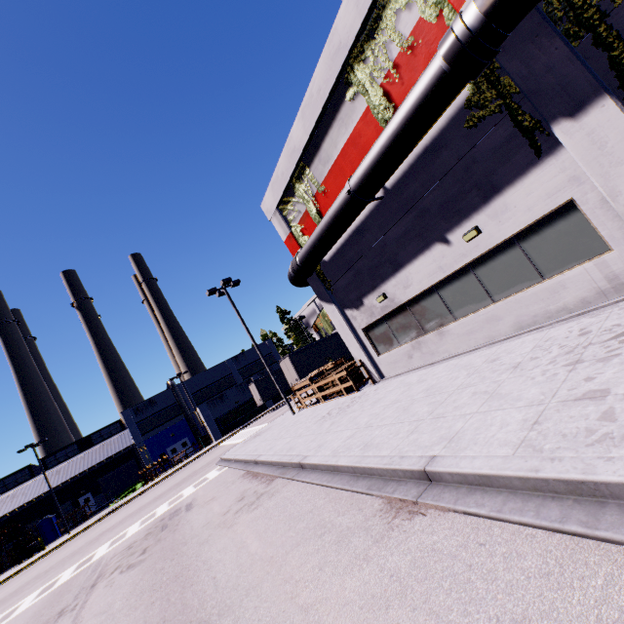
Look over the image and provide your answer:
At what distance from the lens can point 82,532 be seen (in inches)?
1109

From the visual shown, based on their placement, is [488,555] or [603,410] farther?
[603,410]

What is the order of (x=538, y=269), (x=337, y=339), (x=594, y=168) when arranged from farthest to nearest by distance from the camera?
1. (x=337, y=339)
2. (x=538, y=269)
3. (x=594, y=168)

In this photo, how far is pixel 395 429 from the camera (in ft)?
22.9

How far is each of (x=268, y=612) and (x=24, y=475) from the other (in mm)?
60774

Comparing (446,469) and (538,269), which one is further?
(538,269)

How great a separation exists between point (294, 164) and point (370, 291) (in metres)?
6.42

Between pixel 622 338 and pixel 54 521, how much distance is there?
55.8 metres

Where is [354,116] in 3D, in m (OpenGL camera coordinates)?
(1.46, 6.74, -10.75)

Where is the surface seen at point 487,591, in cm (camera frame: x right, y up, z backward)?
(153, -243, -271)

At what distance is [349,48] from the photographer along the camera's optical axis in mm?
9695

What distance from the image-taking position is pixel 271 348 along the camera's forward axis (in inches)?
2206

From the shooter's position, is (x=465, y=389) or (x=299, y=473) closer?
(x=465, y=389)

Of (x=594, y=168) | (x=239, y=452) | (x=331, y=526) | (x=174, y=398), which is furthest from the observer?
(x=174, y=398)

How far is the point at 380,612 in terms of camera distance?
3113 mm

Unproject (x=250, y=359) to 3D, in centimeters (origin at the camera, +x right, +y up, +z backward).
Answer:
(-1070, -817, -5391)

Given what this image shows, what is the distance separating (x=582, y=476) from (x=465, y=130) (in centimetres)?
849

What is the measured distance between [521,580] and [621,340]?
4342 mm

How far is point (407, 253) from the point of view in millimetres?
11156

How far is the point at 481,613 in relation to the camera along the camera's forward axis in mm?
2572

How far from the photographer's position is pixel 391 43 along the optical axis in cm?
894

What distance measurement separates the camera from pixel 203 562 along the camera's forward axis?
6.77 meters

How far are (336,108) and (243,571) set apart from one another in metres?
13.3
